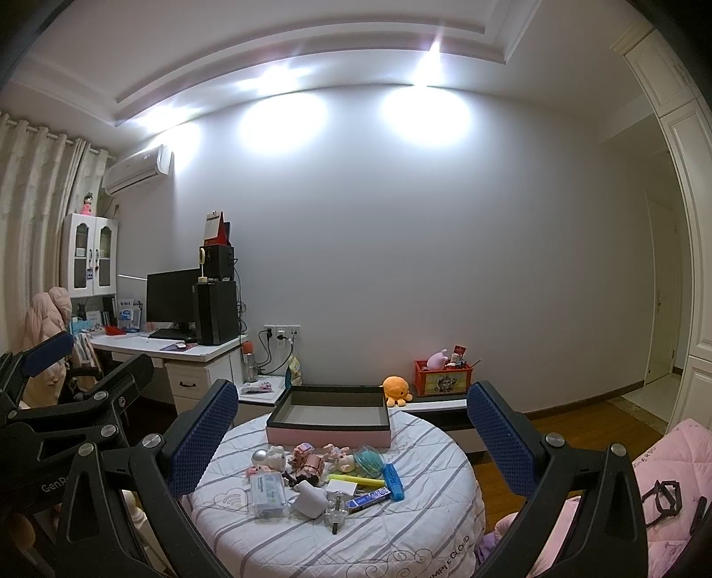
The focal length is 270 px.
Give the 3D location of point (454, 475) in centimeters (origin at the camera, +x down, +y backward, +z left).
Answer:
(32.4, -41.9, -19.8)

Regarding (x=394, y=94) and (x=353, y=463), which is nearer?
(x=353, y=463)

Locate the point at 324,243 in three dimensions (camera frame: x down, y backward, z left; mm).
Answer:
(-387, -1694, 163)

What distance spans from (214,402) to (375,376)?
5.606 ft

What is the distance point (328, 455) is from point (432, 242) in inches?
57.55

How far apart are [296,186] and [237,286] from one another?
77.8cm

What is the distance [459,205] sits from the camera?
1.619 m

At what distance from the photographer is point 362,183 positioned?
165.0 cm

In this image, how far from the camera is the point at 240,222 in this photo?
67.88 inches

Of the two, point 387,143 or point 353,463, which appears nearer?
point 353,463

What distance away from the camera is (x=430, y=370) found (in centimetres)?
154.7

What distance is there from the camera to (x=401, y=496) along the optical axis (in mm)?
377

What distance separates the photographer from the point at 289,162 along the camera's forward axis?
1.671 meters

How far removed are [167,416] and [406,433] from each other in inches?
84.54

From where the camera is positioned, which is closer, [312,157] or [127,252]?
[312,157]

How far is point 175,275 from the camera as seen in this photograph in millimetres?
1615

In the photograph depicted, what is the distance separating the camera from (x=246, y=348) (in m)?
1.641

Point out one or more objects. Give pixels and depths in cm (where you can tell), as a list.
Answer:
- clear plastic case [268, 487]
- shallow tray [329, 438]: 55.4 cm
- round table [401, 534]: 29.1 cm
- yellow marker [357, 479]: 42.0 cm
- blue bar [394, 480]: 41.7 cm
